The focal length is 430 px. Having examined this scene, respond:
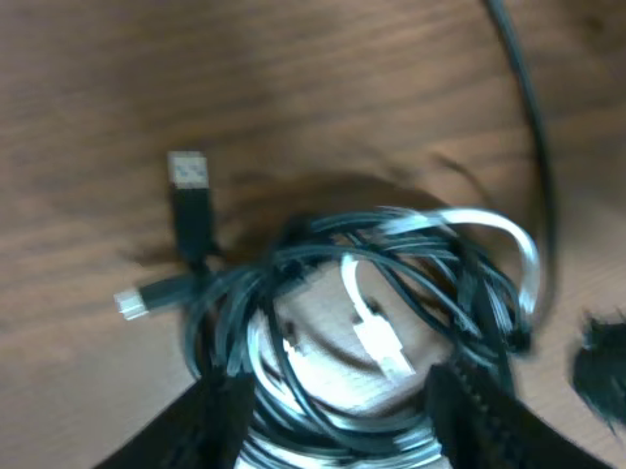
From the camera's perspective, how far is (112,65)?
0.17 metres

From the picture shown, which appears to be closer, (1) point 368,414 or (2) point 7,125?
(2) point 7,125

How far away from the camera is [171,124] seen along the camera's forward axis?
0.17 m

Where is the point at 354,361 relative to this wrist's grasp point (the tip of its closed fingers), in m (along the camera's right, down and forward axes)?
(0.014, 0.022, 0.091)

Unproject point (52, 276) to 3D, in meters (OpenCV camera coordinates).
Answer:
(-0.100, 0.016, 0.166)

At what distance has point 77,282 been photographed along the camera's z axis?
168mm

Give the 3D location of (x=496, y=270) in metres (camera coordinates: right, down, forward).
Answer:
(0.080, 0.016, 0.180)

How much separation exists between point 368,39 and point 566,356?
0.583ft

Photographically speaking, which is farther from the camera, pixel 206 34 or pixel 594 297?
pixel 594 297

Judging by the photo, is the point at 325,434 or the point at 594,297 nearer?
the point at 325,434

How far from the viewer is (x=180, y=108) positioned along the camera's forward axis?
0.560 feet

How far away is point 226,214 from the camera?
0.575 ft

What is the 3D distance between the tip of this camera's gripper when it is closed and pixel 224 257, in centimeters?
9.3

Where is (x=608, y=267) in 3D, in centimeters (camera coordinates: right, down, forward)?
(14.8, 1.7, 20.3)

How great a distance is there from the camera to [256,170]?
0.578 feet

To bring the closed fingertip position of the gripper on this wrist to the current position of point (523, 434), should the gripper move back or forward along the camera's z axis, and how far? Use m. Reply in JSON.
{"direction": "back", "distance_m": 0.035}

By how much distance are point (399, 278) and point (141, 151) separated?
11.8 centimetres

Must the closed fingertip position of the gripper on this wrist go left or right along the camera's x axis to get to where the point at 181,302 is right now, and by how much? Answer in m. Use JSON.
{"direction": "left", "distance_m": 0.056}

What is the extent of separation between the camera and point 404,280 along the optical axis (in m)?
0.19

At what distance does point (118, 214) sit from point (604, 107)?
22.8cm

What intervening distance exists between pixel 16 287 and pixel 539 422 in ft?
0.59

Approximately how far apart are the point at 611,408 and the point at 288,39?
0.18m

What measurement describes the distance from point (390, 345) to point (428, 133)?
97mm

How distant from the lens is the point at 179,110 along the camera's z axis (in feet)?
0.56

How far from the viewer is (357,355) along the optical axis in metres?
0.19
